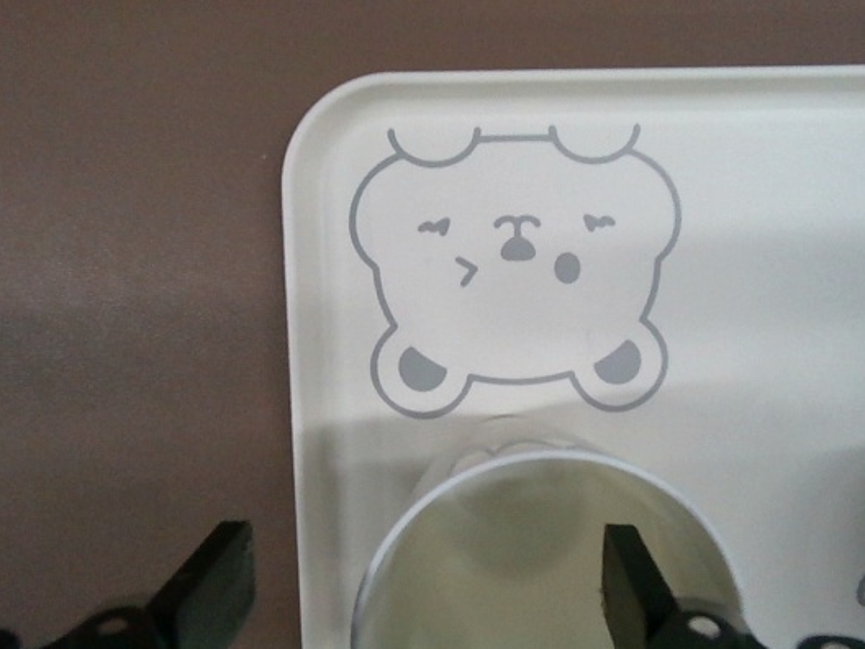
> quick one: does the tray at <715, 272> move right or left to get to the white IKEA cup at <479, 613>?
left
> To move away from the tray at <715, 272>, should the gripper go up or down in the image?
down
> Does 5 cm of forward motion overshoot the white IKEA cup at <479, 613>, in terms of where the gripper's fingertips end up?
yep
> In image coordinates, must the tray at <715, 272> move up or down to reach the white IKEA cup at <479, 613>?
down
